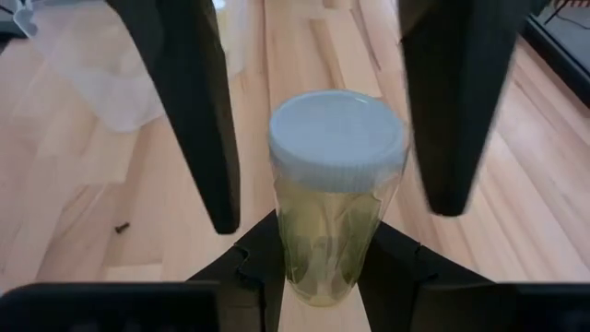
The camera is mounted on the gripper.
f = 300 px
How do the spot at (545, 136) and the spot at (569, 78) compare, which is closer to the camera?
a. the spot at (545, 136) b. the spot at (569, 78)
a. the spot at (545, 136)
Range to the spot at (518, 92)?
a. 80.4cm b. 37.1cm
b. 37.1cm
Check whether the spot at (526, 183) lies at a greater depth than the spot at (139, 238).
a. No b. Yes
b. Yes
